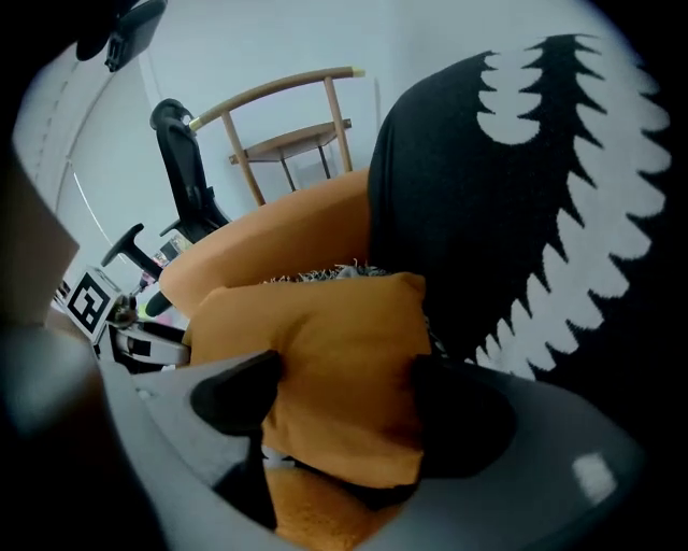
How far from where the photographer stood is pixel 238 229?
245mm

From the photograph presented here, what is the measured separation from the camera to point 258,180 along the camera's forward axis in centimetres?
82.4

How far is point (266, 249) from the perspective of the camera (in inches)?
9.90

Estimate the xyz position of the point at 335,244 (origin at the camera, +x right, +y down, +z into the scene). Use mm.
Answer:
(-19, -51, 271)

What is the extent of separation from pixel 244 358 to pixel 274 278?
23.6 cm

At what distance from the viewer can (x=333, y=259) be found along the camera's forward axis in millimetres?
284

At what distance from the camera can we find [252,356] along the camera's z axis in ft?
0.226

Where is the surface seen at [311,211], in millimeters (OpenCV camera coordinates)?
(-55, -99, 239)

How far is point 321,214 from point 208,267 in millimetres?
234

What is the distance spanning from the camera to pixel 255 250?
250 millimetres

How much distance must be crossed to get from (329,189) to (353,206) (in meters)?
0.046

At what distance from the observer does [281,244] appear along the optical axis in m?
0.253

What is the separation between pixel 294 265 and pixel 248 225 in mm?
104

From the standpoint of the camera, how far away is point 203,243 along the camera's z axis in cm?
25.0

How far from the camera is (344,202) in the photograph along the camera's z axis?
9.43 inches

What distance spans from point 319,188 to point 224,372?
0.873 feet

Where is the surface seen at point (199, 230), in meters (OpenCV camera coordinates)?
(-0.608, -0.182, 0.521)
